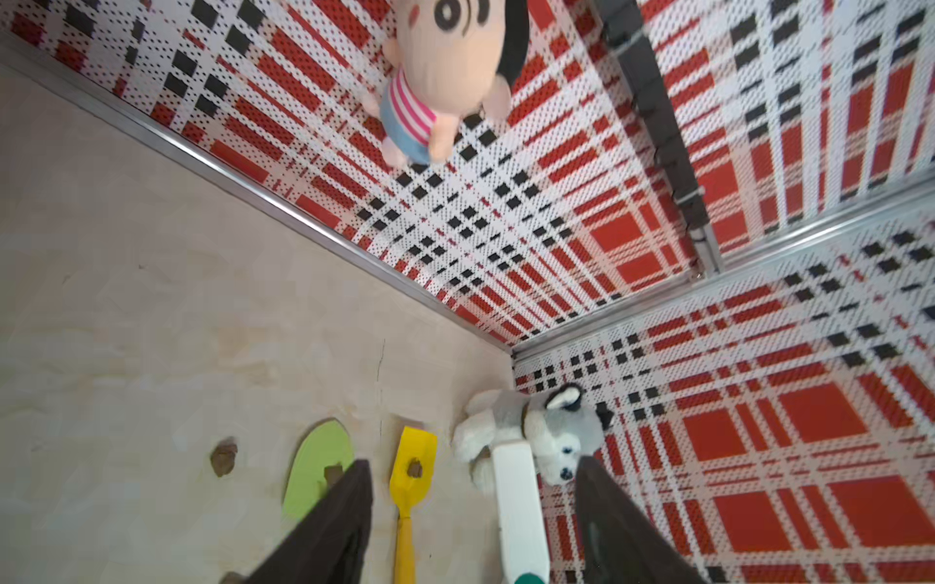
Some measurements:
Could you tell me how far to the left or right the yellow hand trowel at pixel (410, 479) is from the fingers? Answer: 8.3 cm left
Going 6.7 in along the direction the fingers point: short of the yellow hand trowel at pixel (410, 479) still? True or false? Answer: True
